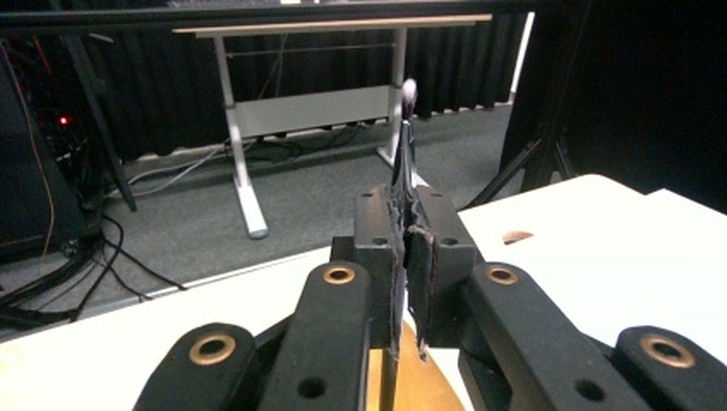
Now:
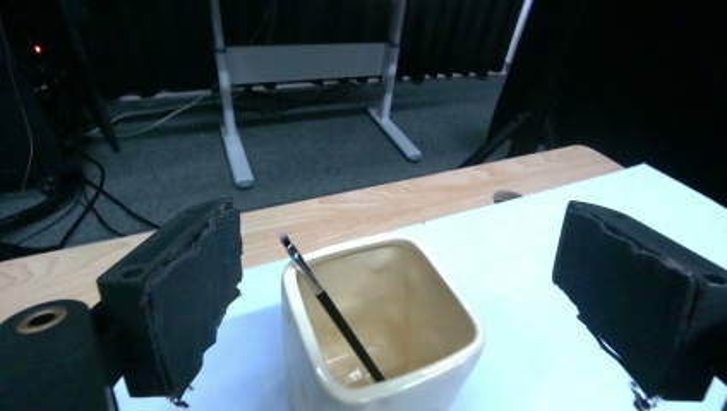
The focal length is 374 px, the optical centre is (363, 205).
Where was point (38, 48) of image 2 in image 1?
[64, 120]
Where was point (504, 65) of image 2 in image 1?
[510, 95]
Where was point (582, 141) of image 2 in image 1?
[597, 166]
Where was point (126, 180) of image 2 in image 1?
[143, 238]
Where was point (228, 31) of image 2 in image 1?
[237, 88]
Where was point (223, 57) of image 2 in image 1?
[233, 112]
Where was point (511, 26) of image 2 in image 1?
[513, 58]
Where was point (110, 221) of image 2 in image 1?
[128, 280]
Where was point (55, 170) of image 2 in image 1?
[76, 233]
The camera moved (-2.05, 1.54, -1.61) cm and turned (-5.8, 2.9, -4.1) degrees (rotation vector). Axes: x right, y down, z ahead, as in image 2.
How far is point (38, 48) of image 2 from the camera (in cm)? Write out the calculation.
In image 1: (64, 120)
Lens distortion: small
Corrected for the turn = (64, 120) rotated by (5.8, -2.9, 4.1) degrees = (30, 51)
Shift in x = 30 - 38 = -8 px, too small to triangulate
Depth: about 132.2 cm
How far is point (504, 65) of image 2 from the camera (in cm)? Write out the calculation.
In image 1: (510, 95)
Lens distortion: small
Corrected for the turn = (510, 95) rotated by (5.8, -2.9, 4.1) degrees = (502, 66)
Shift in x = 502 - 504 = -2 px, too small to triangulate
Depth: about 254.6 cm
